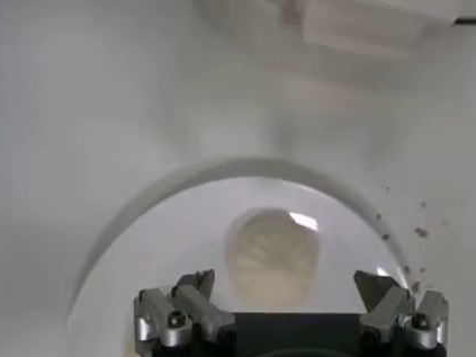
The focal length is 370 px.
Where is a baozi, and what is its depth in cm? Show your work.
Position in the image: (272, 251)
Opposite edges: (225, 257), (317, 257)
Size in pixels = 317 − 225 = 92 px
True size ≈ 8.7 cm
Depth = focal length × true size / size in pixels = 370 × 8.7 / 92 = 35.0 cm
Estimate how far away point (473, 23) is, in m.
0.43
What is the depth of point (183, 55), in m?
0.36
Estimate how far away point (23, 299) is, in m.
0.31
